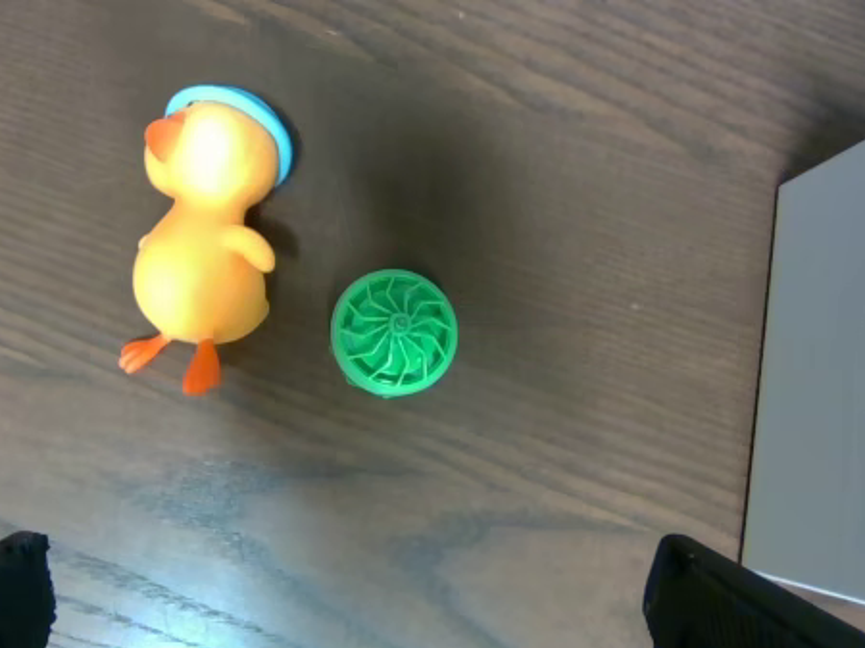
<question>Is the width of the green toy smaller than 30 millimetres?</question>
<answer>no</answer>
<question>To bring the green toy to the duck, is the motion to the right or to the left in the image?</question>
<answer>left</answer>
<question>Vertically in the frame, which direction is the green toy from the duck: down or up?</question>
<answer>down</answer>
